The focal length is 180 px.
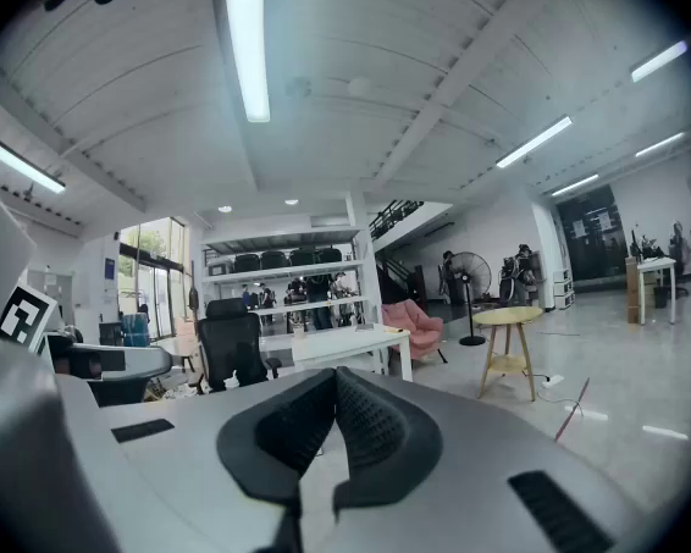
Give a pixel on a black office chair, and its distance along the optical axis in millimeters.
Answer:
(232,344), 1414 millimeters

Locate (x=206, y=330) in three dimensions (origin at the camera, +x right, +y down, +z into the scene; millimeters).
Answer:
(-1217, 477, 1356)

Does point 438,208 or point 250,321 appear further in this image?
point 438,208

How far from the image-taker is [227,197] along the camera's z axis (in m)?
2.571

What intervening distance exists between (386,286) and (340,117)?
18.447 ft

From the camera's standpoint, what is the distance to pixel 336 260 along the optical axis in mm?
2451

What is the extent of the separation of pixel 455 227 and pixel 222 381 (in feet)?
21.324

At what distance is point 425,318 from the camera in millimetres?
2613

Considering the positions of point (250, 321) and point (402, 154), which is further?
point (402, 154)

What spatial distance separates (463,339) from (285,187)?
4.059m

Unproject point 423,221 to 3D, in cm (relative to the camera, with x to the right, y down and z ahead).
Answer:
(229.2, -161.4, 517.0)

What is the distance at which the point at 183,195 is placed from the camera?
235.3cm

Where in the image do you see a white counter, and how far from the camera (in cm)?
(341, 342), 134.0 cm

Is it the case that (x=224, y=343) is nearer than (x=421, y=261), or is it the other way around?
(x=224, y=343)

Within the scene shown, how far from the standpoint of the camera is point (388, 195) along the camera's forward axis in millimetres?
3323

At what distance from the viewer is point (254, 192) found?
8.536ft

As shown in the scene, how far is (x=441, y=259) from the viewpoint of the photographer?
5.981m

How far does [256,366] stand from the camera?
4.741 feet

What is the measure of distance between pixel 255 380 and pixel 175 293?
7.119 meters
